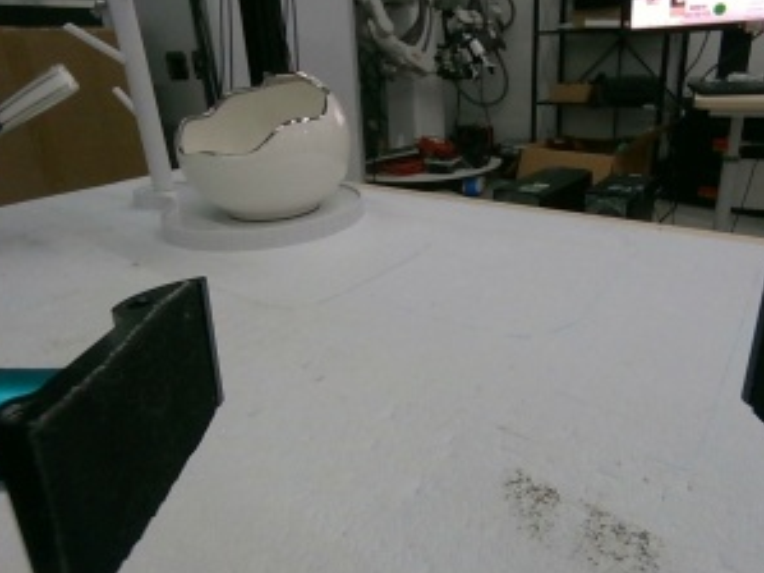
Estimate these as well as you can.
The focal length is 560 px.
Q1. What's the actual width across the white egg-shaped bowl? A rough figure will do.
A1. The white egg-shaped bowl is roughly 5 inches across.

Q2. depth from camera for the white egg-shaped bowl
A rough figure will do.
A2. The z-distance from the camera to the white egg-shaped bowl is 15 inches.

